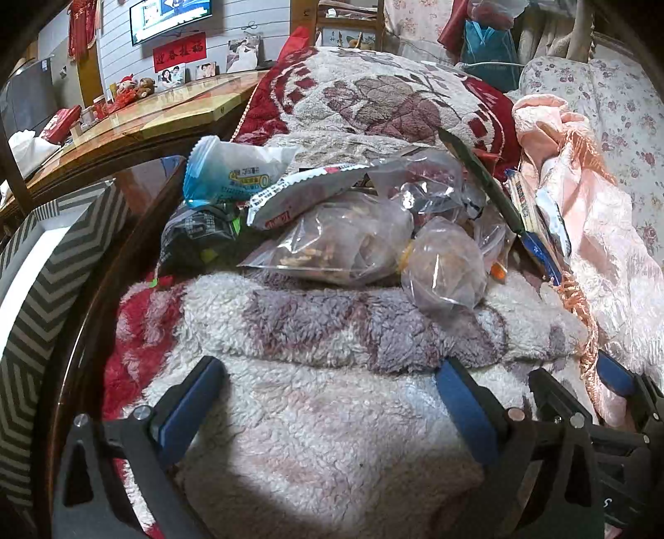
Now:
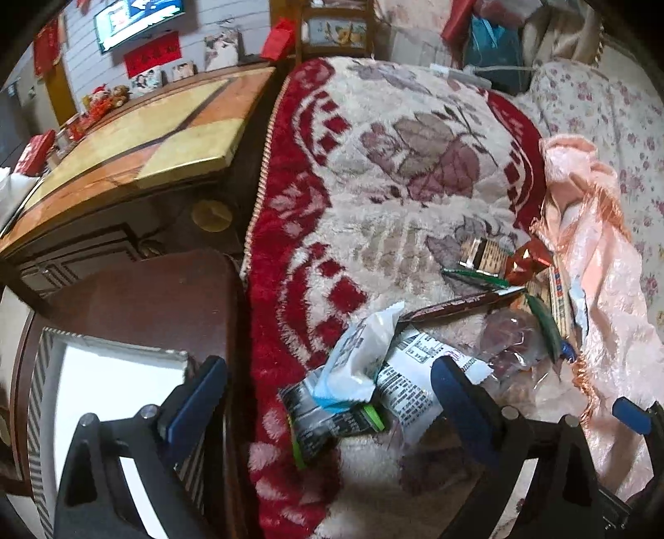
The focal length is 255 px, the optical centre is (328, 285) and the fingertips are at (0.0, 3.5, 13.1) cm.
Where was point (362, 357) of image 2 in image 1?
[231, 155]
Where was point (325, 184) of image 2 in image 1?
[288, 126]
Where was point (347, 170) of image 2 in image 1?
[309, 115]
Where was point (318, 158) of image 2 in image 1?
[286, 108]
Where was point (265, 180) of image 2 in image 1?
[240, 126]
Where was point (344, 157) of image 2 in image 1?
[307, 106]
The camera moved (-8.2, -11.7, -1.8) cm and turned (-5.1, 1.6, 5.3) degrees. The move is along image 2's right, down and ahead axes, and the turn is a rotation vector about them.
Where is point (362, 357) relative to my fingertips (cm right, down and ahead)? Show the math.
Match in image 1: (231, 155)
Lens distortion: too large to triangulate
Depth ≈ 13.6 cm
Right of the camera ≈ 1.9 cm
Down from the camera ≈ 4.0 cm
From the fingertips = (right, down, depth) − fingertips = (1.9, 4.0, 13.6) − (0.0, 3.5, 13.1) = (1.9, 0.5, 0.5) cm
Would the fingertips close on that exact spot? yes
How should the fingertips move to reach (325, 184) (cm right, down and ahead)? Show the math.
Match in image 1: (288, 126)
Lens distortion: too large to triangulate
Depth ≈ 29.8 cm
Right of the camera ≈ -0.3 cm
Down from the camera ≈ -12.6 cm
From the fingertips = (right, down, depth) − fingertips = (-0.3, -12.6, 29.8) − (0.0, 3.5, 13.1) = (-0.3, -16.1, 16.7) cm
Would the fingertips close on that exact spot? no
